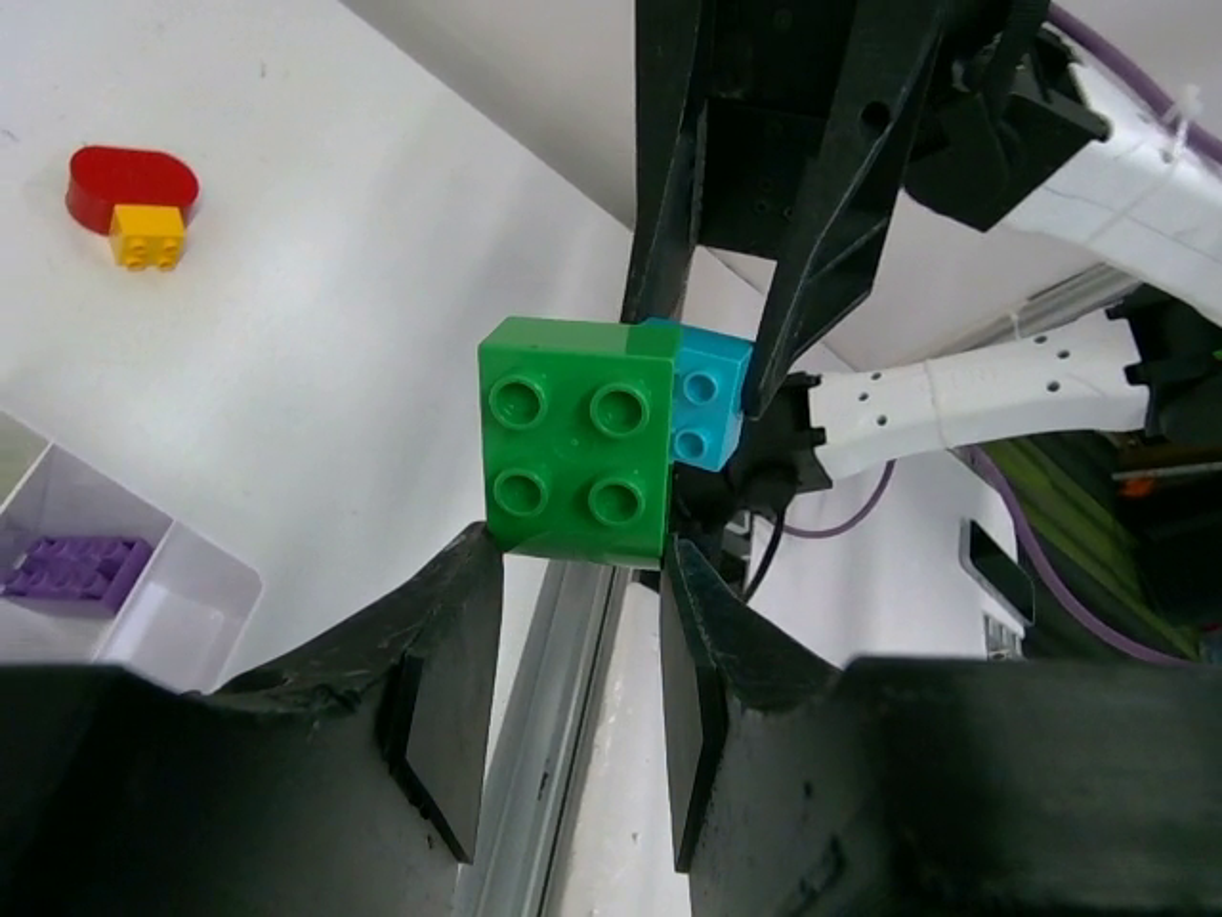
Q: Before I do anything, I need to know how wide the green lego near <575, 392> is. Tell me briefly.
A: Around 31 millimeters across.
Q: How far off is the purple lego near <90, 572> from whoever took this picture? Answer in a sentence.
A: That's 322 millimeters.
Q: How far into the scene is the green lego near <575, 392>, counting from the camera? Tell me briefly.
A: Depth: 120 millimeters.
